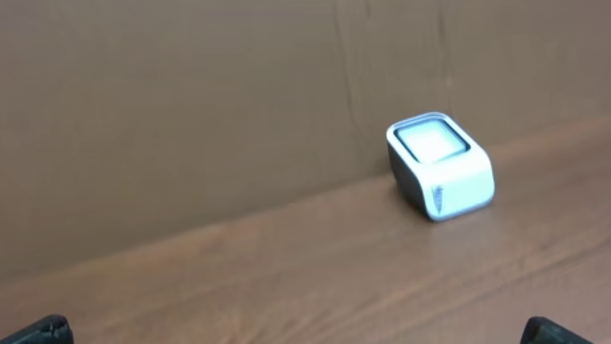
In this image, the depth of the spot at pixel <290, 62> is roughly 580 mm.
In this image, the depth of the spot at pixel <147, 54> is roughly 548 mm.
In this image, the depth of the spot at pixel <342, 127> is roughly 624 mm.
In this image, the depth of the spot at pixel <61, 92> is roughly 548 mm.
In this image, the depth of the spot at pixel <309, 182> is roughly 646 mm.
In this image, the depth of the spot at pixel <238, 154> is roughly 614 mm.
